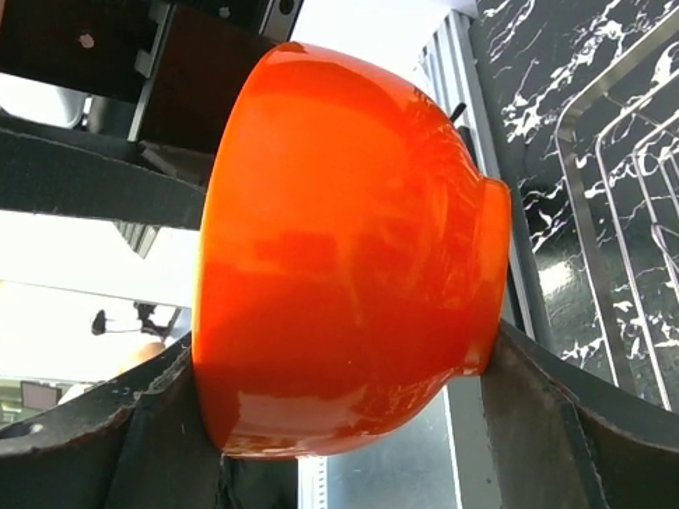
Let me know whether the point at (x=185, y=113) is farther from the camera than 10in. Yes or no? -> no
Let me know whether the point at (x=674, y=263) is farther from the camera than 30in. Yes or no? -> no
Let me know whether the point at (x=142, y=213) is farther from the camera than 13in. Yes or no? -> no
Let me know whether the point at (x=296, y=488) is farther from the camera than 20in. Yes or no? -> yes
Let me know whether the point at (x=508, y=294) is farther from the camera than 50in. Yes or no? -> no
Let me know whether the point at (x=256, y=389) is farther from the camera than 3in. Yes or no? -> yes
